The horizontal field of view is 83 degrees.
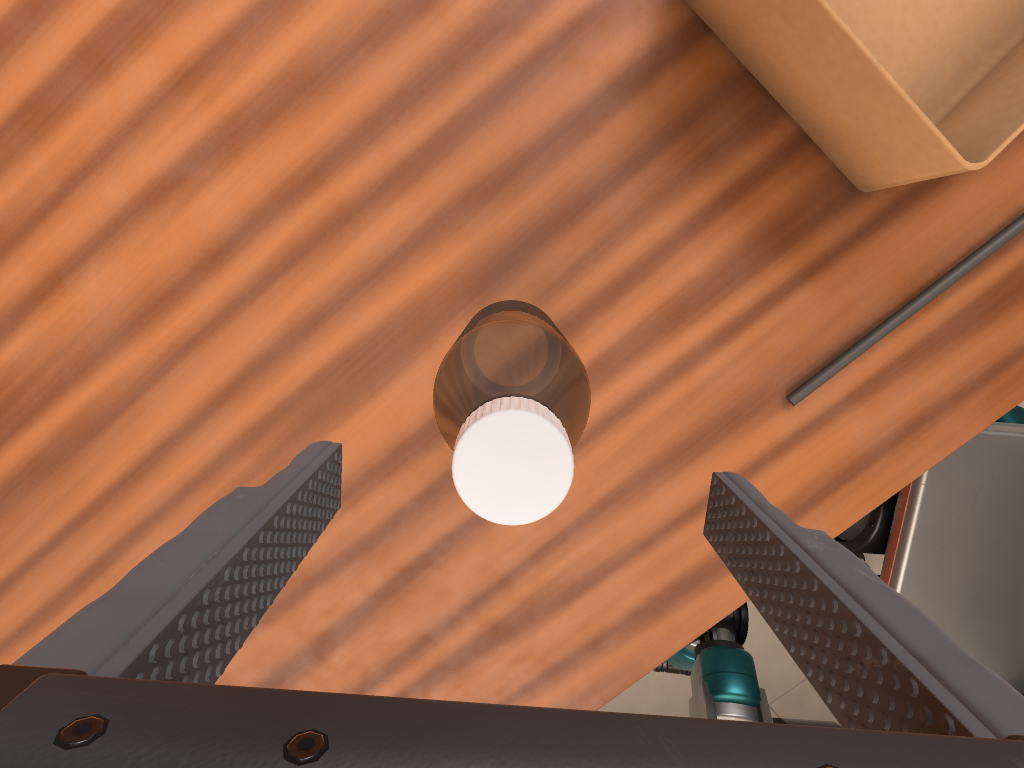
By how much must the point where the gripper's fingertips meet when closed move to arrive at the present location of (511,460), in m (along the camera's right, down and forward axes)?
(-0.005, -0.016, -0.046)

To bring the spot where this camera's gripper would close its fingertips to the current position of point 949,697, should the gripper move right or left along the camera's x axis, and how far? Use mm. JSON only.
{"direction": "right", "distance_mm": 68}

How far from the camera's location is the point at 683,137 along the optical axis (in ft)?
1.17

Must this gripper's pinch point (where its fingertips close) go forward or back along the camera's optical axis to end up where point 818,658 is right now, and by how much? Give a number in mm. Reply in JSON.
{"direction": "back", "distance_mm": 75}

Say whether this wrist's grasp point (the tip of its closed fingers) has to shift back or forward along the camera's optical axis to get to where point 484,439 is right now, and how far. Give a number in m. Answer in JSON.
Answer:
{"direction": "back", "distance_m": 0.048}

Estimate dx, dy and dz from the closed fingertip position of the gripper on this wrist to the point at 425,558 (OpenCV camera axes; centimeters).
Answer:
(-6.6, 8.7, 20.8)

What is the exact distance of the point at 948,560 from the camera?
1.666 feet

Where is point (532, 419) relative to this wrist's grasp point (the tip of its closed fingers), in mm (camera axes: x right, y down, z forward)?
(1, -27, -49)

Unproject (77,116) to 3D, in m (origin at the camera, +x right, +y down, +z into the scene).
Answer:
(-0.265, -0.163, 0.354)

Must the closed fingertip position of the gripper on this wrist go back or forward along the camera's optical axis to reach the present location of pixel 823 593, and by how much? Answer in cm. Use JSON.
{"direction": "back", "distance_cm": 7.4}

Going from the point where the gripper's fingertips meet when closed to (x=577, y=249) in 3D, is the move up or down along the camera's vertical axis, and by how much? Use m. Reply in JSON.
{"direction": "up", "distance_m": 0.123}

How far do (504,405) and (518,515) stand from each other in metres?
0.03

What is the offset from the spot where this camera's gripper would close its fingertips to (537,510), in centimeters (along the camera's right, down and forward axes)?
(0.2, -0.2, -4.3)

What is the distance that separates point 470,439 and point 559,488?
2.8 centimetres

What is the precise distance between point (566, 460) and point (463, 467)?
0.092 feet

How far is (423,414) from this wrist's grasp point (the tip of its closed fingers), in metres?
0.20

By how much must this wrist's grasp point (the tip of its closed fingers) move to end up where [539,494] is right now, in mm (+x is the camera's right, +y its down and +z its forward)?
(3, -7, -44)

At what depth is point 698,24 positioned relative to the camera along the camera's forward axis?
34.5 centimetres

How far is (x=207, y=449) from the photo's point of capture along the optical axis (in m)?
0.40

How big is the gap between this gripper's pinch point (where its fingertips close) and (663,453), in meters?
0.22
